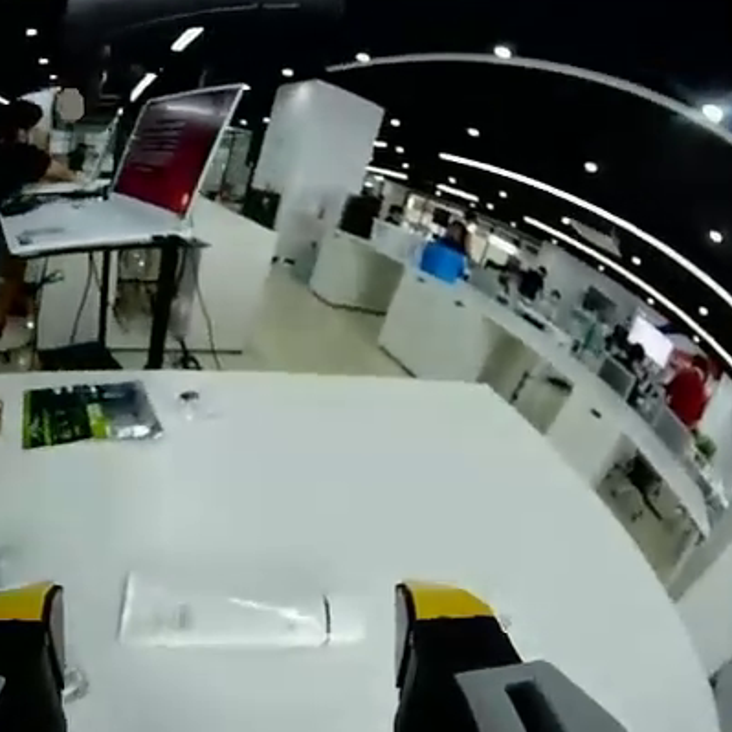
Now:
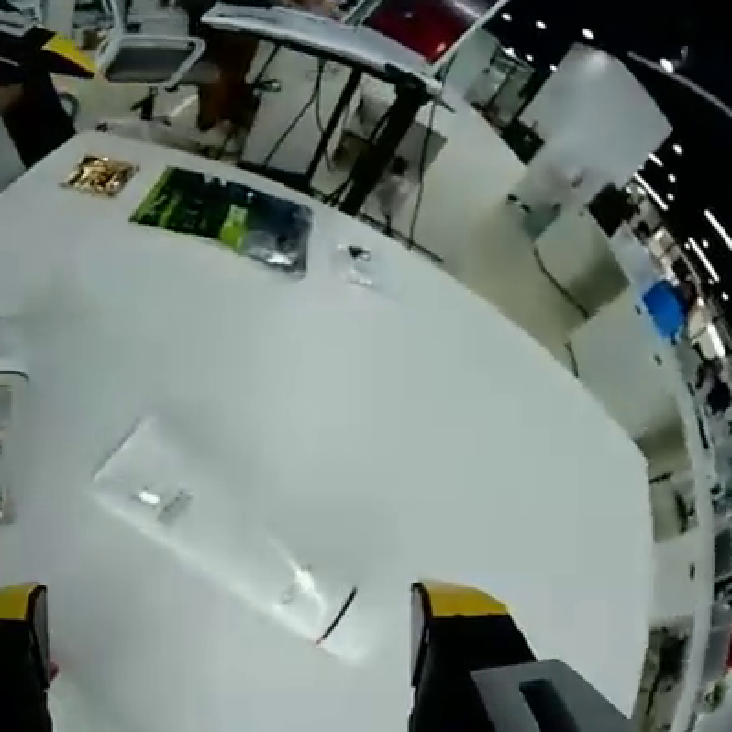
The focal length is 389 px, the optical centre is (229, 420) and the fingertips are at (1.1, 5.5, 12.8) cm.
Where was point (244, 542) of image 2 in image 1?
[242, 615]
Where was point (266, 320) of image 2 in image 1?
[162, 475]
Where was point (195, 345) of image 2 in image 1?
[125, 517]
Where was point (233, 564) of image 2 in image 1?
[243, 630]
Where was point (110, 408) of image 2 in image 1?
[99, 581]
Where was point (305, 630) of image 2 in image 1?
[313, 639]
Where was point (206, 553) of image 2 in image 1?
[222, 634]
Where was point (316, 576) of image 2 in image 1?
[298, 606]
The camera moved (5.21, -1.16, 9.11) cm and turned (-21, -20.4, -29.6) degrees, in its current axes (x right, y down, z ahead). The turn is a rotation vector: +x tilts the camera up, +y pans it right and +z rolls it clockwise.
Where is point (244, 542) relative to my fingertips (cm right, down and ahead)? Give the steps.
In image 1: (242, 615)
Lens distortion: too large to triangulate
Depth ≈ 22.2 cm
Right of the camera ≈ 0.9 cm
Down from the camera ≈ 7.3 cm
Offset = (right, down, depth) − fingertips = (0.9, 7.3, 22.2) − (1.1, 5.5, 12.8) = (-0.2, 1.8, 9.4) cm
Is that point where the fingertips would close? no
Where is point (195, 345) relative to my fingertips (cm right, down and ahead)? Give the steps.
In image 1: (125, 517)
Lens distortion: too large to triangulate
Depth ≈ 26.3 cm
Right of the camera = (x − centre x) × depth ÷ focal length = (195 − 229) × 26.3 ÷ 389 = -2.3 cm
Down from the camera = (y − centre y) × depth ÷ focal length = (345 − 420) × 26.3 ÷ 389 = -5.1 cm
Offset = (right, down, depth) − fingertips = (-2.3, -5.1, 26.3) − (1.1, 5.5, 12.8) = (-3.4, -10.6, 13.5) cm
Is that point where the fingertips would close? no
